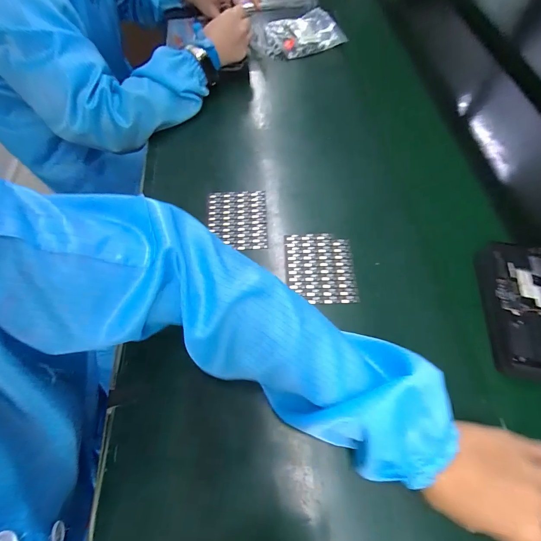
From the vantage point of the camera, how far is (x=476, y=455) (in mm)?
236

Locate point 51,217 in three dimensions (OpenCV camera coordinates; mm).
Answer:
(-137, -33, 194)

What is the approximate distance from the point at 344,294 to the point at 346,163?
11.86 inches

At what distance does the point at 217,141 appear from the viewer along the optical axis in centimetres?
52.6

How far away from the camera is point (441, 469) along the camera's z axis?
237mm

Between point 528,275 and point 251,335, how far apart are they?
1.106 ft

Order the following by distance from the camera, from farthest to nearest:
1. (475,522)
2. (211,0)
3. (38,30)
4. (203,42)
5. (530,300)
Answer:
(211,0)
(203,42)
(38,30)
(530,300)
(475,522)

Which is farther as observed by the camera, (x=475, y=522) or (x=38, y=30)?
(x=38, y=30)

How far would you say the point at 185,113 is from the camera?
51.8 centimetres

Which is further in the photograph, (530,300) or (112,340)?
(530,300)

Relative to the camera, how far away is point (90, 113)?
17.75 inches

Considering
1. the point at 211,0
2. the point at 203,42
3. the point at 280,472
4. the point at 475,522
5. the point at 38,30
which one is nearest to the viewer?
the point at 475,522

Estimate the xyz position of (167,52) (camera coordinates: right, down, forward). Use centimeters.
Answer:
(-16.2, -34.4, 48.8)

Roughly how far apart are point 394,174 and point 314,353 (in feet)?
1.560

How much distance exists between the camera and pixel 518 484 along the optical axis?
221 millimetres

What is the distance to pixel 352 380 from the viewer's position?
0.796 ft

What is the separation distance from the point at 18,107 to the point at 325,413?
0.759m

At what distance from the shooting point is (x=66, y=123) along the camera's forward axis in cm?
46.9

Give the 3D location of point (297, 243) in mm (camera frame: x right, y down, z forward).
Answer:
(35, -35, 404)

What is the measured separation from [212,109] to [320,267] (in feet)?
1.215

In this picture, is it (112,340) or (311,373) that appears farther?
(311,373)

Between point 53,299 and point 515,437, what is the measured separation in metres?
0.359

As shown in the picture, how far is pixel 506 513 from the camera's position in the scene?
0.216 meters
